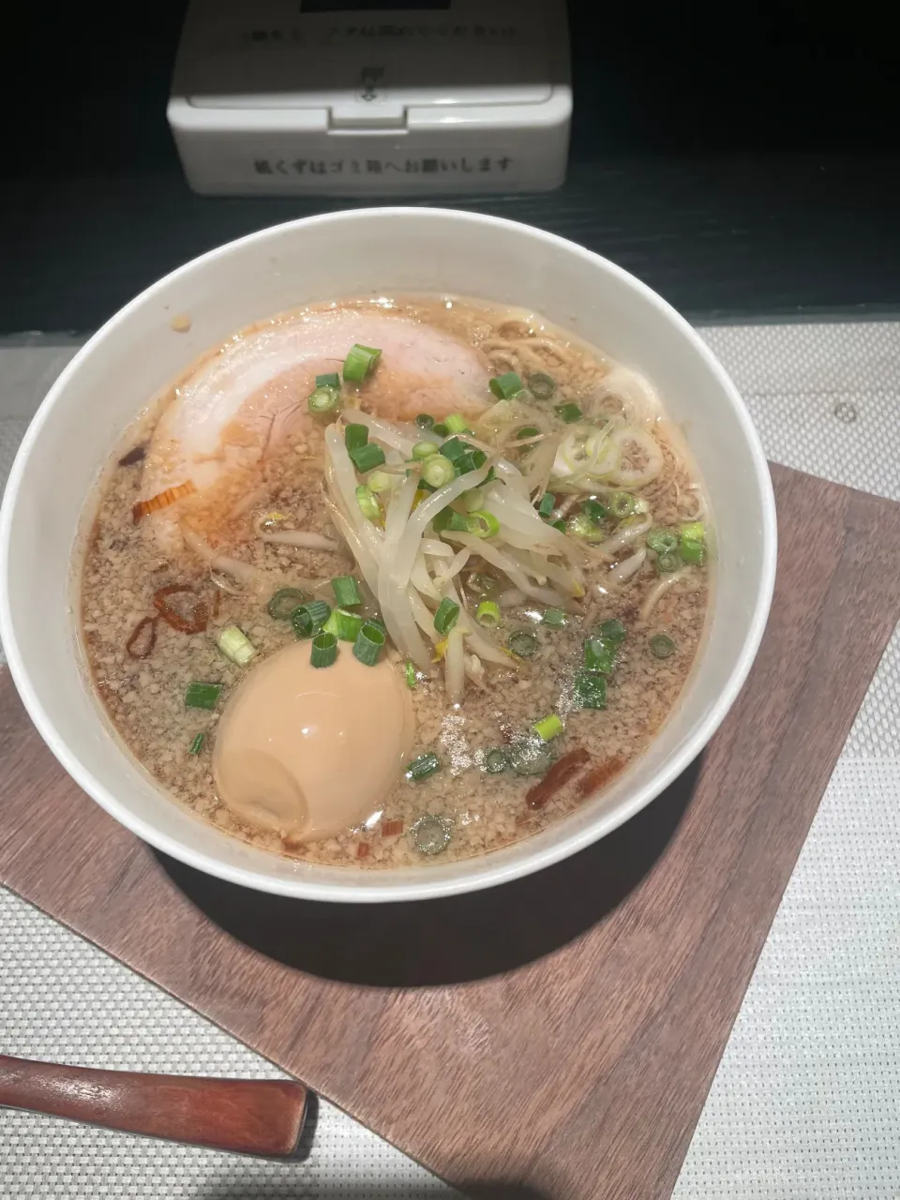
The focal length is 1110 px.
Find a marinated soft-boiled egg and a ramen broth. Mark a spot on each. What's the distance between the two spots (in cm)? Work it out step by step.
Marinated soft-boiled egg: pixel (313, 742), depth ≈ 26.2 cm
Ramen broth: pixel (394, 581), depth ≈ 27.8 cm
Difference in the image plane ≈ 4.2 cm
Depth difference = 27.8 - 26.2 = 1.6 cm
Total distance = sqrt(difference in the image plane^2 + depth difference^2) = sqrt(4.2^2 + 1.6^2) = 4.5 cm
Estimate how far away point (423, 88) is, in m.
0.40
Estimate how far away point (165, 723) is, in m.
0.28
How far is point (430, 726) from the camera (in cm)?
28.2
